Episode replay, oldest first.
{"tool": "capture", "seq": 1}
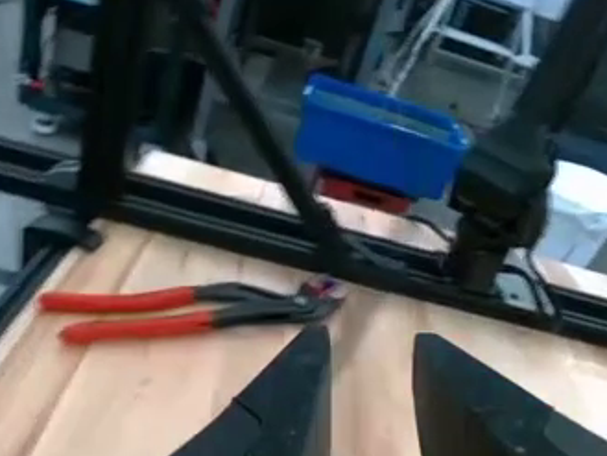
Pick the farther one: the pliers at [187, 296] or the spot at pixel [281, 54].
the spot at pixel [281, 54]
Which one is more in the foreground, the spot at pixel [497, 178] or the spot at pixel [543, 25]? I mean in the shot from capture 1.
the spot at pixel [497, 178]
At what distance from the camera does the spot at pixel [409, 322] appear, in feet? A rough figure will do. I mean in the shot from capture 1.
2ft
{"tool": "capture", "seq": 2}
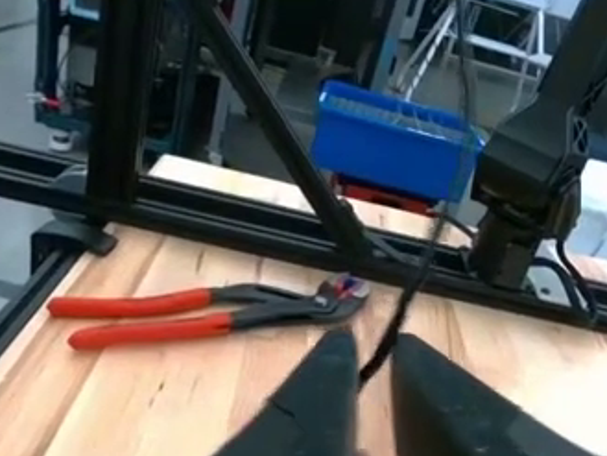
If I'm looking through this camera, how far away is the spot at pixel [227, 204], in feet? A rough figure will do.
2ft
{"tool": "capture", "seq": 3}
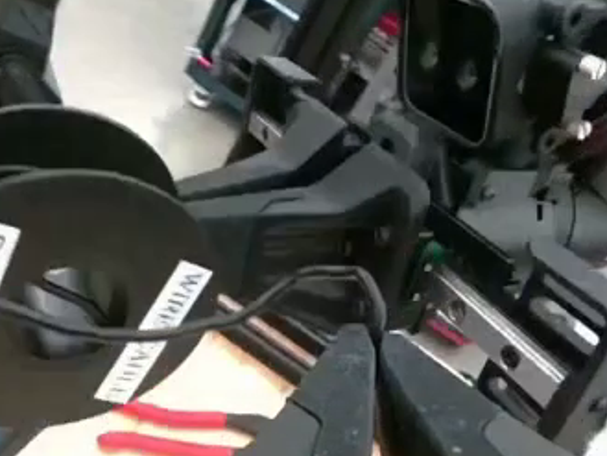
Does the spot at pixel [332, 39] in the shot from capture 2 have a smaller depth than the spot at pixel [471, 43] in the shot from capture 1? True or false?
true
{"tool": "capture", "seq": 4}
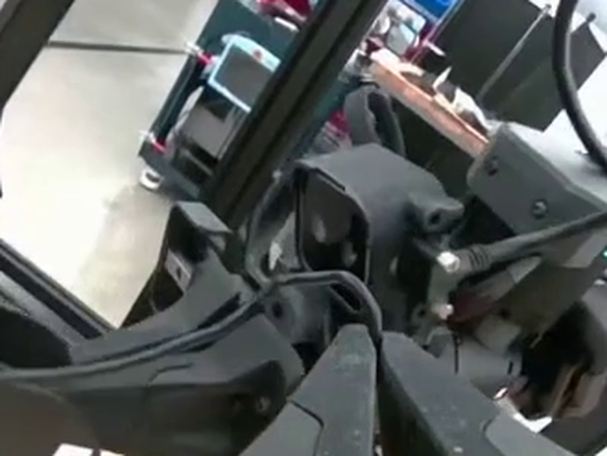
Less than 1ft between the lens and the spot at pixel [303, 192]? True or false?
true
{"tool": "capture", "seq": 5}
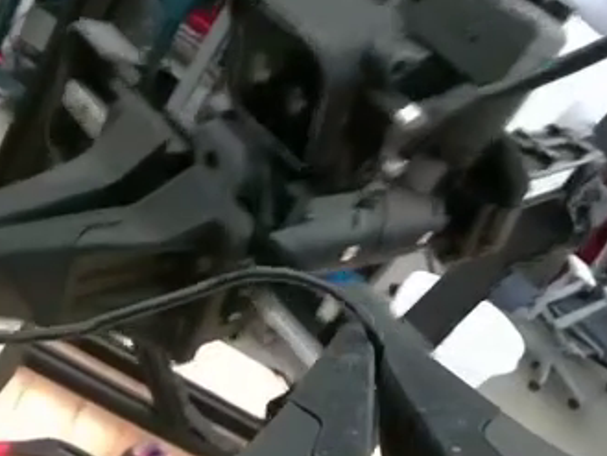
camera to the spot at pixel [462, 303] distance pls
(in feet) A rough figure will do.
2ft
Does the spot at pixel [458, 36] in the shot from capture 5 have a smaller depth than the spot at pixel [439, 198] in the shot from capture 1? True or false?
true
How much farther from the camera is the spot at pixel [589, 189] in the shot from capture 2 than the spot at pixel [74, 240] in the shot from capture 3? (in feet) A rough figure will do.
5ft
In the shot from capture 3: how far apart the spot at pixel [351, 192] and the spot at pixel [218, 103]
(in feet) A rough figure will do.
8ft
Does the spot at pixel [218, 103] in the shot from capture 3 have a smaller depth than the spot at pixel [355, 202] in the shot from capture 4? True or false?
false
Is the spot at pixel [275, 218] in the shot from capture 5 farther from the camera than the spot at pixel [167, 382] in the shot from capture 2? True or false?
false
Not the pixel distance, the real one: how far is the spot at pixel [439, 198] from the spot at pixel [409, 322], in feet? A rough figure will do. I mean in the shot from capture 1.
5ft
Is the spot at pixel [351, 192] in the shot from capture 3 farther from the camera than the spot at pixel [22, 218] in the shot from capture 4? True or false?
false
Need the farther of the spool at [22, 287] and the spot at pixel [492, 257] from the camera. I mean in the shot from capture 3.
the spot at pixel [492, 257]
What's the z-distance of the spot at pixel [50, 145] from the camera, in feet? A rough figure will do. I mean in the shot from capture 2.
8ft
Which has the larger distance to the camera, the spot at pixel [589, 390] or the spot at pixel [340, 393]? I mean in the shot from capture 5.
the spot at pixel [589, 390]
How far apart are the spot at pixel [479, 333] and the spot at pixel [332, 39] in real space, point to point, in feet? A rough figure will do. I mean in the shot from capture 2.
10ft
